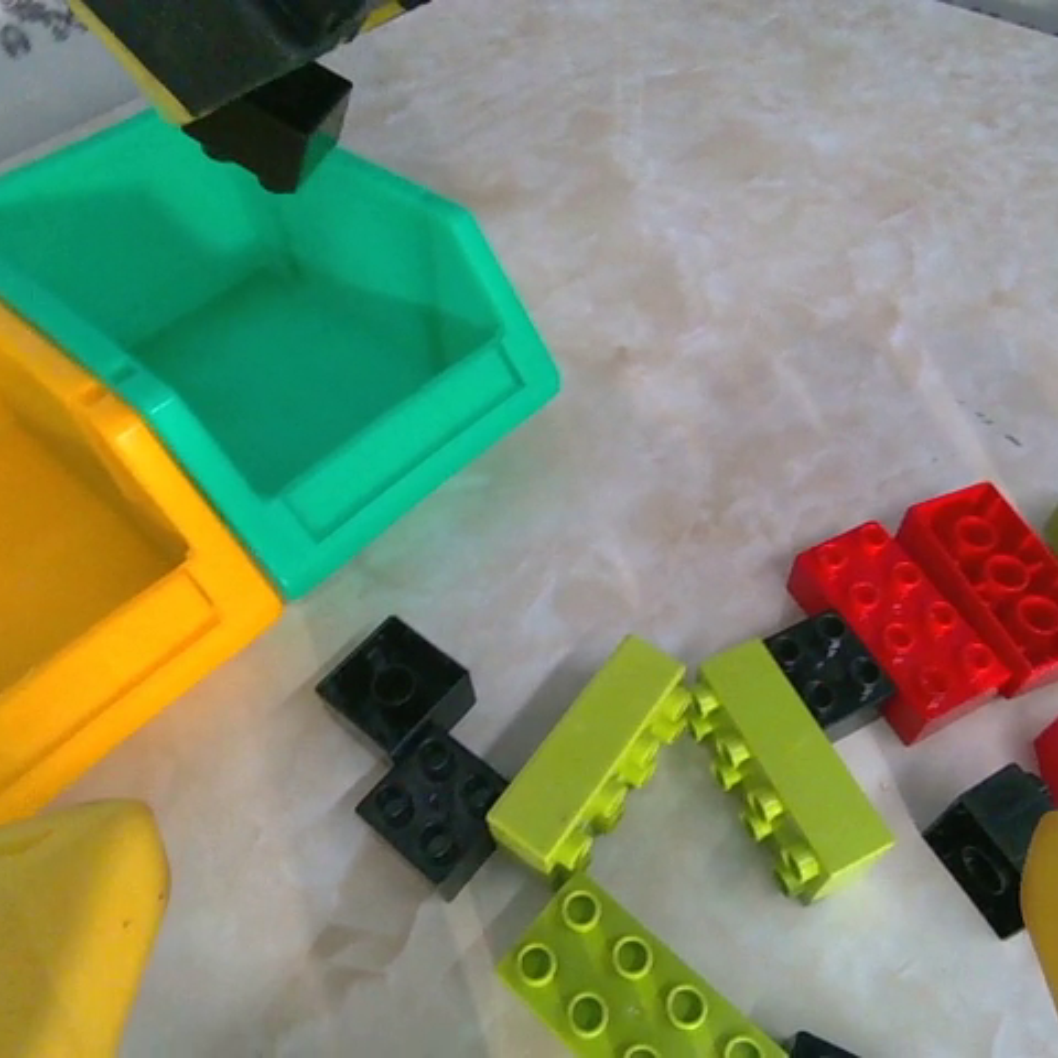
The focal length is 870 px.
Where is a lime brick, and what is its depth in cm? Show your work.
Location: (807, 810)
Edges: (703, 663), (844, 871)
Span in the image = sqrt((844 - 703)^2 + (871 - 663)^2) = 251 px
Physical span ≈ 6.2 cm
Distance = focal length * physical span / span in the image = 870 * 6.2 / 251 = 21.5 cm
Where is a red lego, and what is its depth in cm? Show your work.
Location: (856, 574)
Edges: (829, 540), (963, 715)
Span in the image = sqrt((963 - 829)^2 + (715 - 540)^2) = 220 px
Physical span ≈ 6.4 cm
Distance = focal length * physical span / span in the image = 870 * 6.4 / 220 = 25.3 cm
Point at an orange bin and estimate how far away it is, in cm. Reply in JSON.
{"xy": [73, 585], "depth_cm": 28.8}
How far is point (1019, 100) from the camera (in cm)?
46.8
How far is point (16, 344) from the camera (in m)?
0.245
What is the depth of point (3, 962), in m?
0.070
